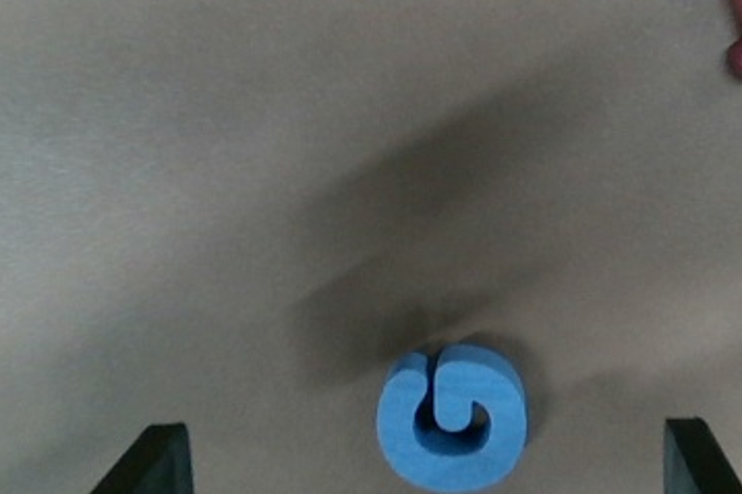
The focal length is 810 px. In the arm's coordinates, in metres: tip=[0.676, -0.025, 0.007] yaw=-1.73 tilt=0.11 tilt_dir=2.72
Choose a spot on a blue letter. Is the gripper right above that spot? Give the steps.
Blue letter: at (452, 418)
Spot straight below the gripper: (433, 416)
Offset right in the picture: about 0.003 m
Offset up in the picture: about -0.001 m
Picture right, in the arm's axes = (cos(yaw), sin(yaw)) = (cos(-1.73), sin(-1.73)) = (-0.159, -0.987)
Picture up, in the arm's axes = (-sin(yaw), cos(yaw)) = (0.987, -0.159)
Move = offset right * picture right + offset up * picture up = 0.003 * (-0.159, -0.987) + (-0.001) * (0.987, -0.159) = (-0.001, -0.003) m
Target = tip + move = (0.676, -0.025) + (-0.001, -0.003) = (0.675, -0.028) m
Length of the move = sqrt((-0.001)^2 + (-0.003)^2) = 0.003 m
Lined up (within 0.02 m)? 0.003 < 0.02, so yes
